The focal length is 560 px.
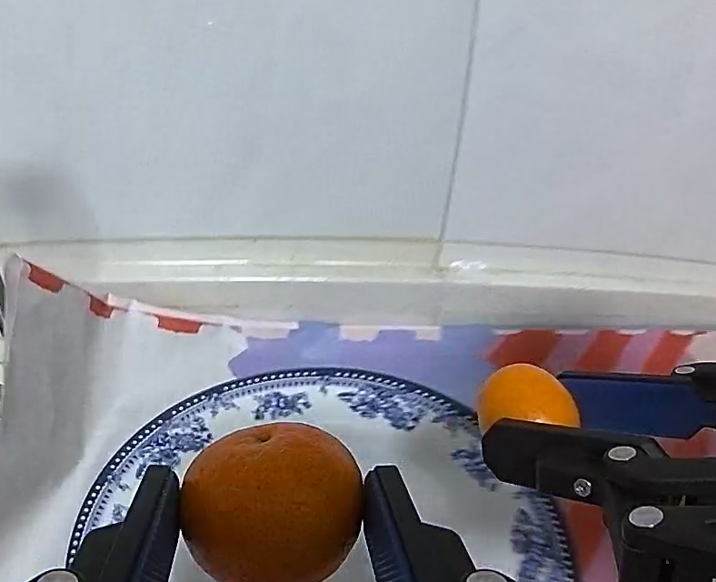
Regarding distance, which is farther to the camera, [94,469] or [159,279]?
[159,279]

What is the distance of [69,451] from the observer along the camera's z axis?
0.235m

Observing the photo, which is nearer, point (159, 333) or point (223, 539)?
point (223, 539)

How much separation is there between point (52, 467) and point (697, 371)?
0.263 metres

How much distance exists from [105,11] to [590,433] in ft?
0.869

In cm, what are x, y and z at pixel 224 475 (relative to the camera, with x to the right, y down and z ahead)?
(-2.5, 3.5, 10.1)

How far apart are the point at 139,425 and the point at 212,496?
181 millimetres

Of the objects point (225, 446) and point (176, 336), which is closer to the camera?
point (225, 446)

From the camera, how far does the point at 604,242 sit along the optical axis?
34.7cm

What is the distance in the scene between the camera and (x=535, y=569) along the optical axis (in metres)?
0.216

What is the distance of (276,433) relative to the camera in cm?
11.2

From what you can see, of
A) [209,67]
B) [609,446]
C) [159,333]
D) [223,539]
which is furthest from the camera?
[159,333]

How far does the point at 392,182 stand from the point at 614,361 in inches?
7.56

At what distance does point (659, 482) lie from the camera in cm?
10.2

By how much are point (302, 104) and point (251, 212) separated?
0.069 m

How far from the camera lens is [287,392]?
0.945 feet

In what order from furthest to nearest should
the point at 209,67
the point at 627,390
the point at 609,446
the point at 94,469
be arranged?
1. the point at 209,67
2. the point at 94,469
3. the point at 627,390
4. the point at 609,446

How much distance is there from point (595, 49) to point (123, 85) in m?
0.251

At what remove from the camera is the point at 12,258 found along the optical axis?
0.686 feet

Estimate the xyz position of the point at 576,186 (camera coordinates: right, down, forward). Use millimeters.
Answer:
(135, -64, 320)

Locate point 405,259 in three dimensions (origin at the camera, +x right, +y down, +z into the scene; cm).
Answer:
(2.9, -1.9, 33.5)

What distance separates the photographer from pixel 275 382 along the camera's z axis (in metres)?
0.291

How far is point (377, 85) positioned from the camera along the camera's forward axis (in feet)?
0.893
